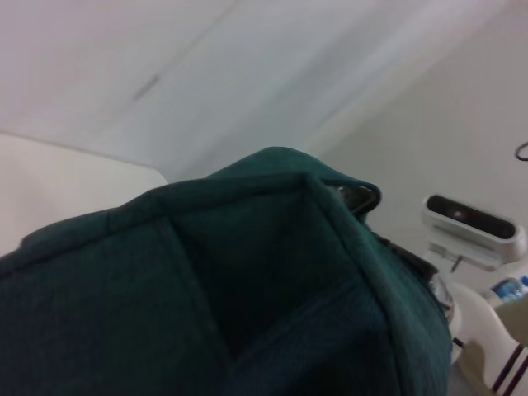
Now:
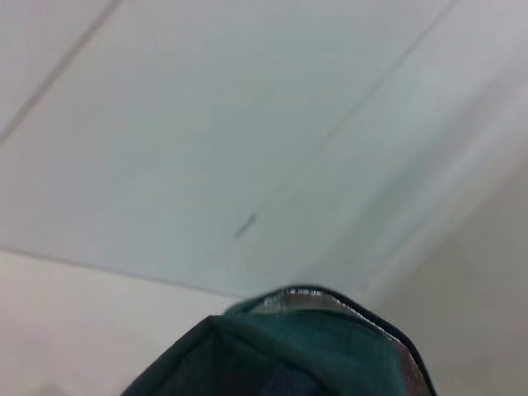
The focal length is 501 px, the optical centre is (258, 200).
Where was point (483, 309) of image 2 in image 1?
[386, 189]
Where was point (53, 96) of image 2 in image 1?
out of view
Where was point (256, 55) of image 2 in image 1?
out of view
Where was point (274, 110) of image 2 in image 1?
out of view
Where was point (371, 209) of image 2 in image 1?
[288, 80]
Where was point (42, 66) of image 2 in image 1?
out of view
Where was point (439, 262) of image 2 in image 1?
[353, 142]
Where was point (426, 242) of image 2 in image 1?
[343, 120]
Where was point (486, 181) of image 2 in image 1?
[410, 62]
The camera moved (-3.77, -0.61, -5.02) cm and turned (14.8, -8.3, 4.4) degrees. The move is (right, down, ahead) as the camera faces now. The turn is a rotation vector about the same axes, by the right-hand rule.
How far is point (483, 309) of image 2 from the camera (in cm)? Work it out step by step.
Match in image 1: (386, 189)
Lens distortion: small
Without the rotation = (386, 189) rotated by (-14.8, 8.3, -4.4) degrees = (476, 310)
Disparity in x = 476 - 483 = -7 px, too small to triangulate
Estimated depth ~ 162.0 cm
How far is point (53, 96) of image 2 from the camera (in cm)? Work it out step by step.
Match in image 1: out of view, so can't triangulate
Estimated depth ~ 38.4 cm
